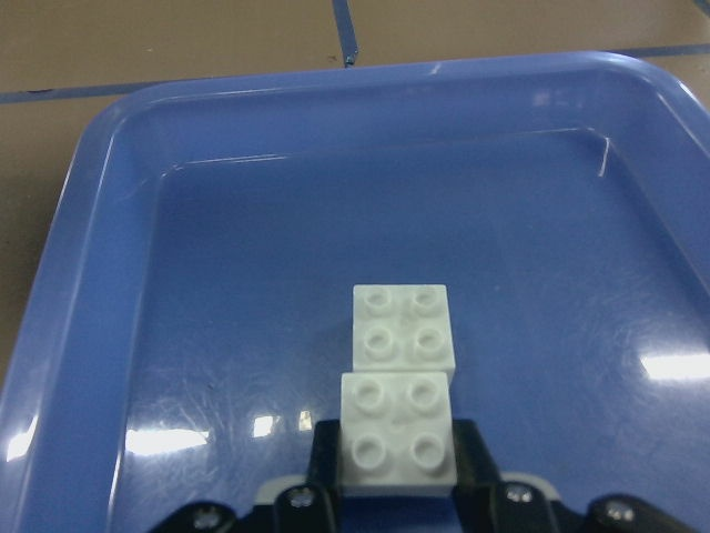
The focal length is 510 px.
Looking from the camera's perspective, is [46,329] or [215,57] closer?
[46,329]

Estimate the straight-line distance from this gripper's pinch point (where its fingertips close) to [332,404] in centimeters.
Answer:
2.7

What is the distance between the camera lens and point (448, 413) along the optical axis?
144 millimetres

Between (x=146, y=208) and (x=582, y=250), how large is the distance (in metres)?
0.187

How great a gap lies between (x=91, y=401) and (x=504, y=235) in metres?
0.165

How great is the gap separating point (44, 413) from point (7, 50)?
279 mm

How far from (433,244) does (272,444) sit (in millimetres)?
101

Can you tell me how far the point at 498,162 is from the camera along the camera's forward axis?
245mm

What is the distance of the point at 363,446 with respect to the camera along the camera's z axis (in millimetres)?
138

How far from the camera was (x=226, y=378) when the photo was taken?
0.178 m

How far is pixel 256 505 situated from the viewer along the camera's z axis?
109 mm

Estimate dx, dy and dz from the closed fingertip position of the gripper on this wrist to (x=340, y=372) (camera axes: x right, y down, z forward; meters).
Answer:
(-0.018, -0.022, 0.019)

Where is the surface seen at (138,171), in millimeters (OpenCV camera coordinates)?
(-100, -41, 229)

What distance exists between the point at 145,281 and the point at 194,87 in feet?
0.299

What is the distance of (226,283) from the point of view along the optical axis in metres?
0.203

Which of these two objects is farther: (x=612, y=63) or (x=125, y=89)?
(x=125, y=89)

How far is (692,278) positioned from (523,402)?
9.2 cm

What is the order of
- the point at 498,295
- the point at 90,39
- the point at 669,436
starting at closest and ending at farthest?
the point at 669,436, the point at 498,295, the point at 90,39

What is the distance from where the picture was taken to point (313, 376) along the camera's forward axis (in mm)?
178

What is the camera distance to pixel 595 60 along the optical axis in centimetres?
24.1

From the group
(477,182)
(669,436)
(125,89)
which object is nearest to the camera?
(669,436)

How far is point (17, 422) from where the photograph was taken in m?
0.142

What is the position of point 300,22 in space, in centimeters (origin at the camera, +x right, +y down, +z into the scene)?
(-4.0, -15.6, 33.3)

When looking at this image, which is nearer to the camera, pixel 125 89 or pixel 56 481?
pixel 56 481

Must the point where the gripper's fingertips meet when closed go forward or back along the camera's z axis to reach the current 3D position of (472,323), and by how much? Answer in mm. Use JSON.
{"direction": "forward", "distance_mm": 31}

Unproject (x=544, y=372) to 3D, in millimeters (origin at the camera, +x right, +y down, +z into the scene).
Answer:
(63, 38, 178)

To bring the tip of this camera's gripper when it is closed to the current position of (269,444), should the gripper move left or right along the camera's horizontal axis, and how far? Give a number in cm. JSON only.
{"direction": "left", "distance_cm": 4.0}
